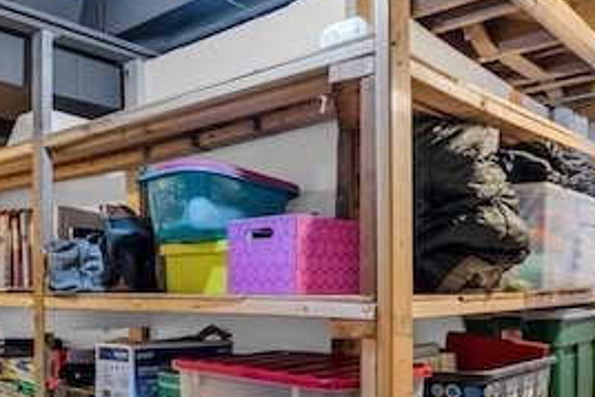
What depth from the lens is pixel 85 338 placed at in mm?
2764

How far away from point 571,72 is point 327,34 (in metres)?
1.83

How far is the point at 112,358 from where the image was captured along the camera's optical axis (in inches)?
76.5

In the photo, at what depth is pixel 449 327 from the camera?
8.07ft

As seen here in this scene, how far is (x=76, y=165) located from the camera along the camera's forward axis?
267cm

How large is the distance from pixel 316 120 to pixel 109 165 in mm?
944

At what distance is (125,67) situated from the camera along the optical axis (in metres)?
2.75

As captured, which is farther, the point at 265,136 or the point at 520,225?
the point at 265,136

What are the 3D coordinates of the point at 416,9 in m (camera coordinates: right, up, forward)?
(0.42, 0.66, 2.47)

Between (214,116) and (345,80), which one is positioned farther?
(214,116)

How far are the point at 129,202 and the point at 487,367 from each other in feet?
4.78

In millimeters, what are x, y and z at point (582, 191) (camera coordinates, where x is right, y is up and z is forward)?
(963, 10, 2275)

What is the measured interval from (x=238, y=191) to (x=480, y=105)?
69 cm

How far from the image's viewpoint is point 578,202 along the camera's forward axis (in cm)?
220

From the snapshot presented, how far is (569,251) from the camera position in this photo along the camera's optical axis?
2.18m

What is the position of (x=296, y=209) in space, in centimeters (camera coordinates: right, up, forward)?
(-1, -4, 214)

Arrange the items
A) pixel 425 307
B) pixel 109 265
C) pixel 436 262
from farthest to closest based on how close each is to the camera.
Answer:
pixel 109 265 → pixel 436 262 → pixel 425 307

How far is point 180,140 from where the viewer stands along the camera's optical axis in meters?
2.37

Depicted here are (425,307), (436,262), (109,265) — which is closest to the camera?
(425,307)

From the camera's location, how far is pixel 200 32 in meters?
2.66

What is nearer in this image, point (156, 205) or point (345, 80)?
point (345, 80)

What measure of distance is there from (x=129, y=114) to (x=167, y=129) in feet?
0.73

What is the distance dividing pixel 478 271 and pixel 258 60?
1.07m
